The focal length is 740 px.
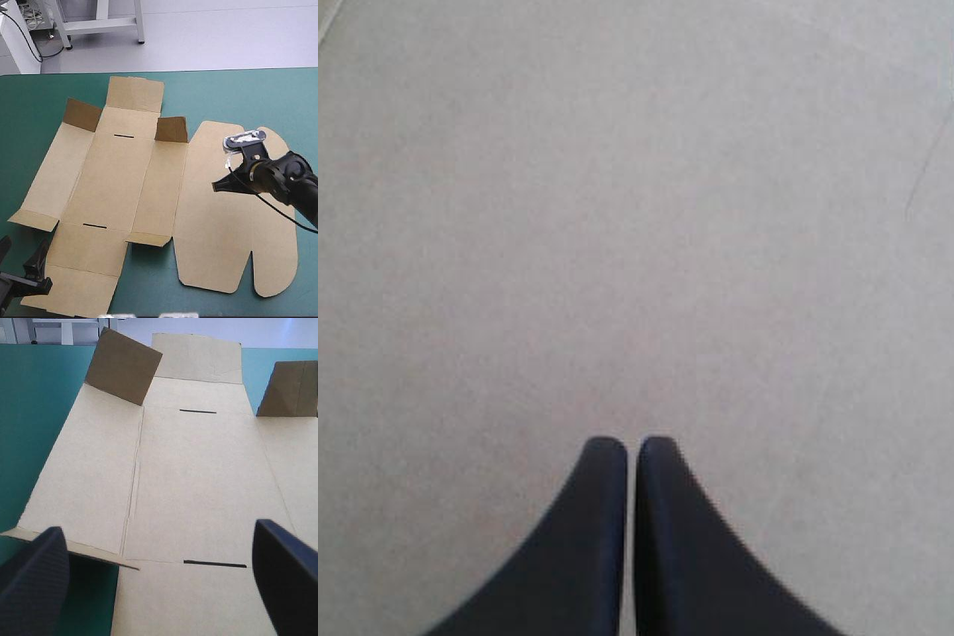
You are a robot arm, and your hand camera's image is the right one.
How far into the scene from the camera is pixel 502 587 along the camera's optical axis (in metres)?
0.078

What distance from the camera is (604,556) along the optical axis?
0.085 m

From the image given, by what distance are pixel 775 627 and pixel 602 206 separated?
168 mm

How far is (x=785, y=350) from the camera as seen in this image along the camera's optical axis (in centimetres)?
22.2

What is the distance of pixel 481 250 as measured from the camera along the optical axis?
221 mm

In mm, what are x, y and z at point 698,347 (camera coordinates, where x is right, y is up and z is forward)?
(18, -9, 221)

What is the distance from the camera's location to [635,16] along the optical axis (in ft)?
0.765

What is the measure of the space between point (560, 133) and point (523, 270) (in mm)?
44

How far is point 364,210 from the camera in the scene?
0.221 metres

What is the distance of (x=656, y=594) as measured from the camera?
81 mm

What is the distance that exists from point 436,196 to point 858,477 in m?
0.149

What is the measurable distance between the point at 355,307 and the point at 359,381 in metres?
0.022

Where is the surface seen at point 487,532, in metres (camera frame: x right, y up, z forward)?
(-0.042, -0.060, 0.211)

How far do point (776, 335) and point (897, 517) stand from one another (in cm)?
6.1

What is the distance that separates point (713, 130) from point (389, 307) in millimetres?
112

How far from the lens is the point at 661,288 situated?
222 millimetres

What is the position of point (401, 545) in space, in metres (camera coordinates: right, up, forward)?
(-0.065, -0.063, 0.209)

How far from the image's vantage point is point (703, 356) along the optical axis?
221mm
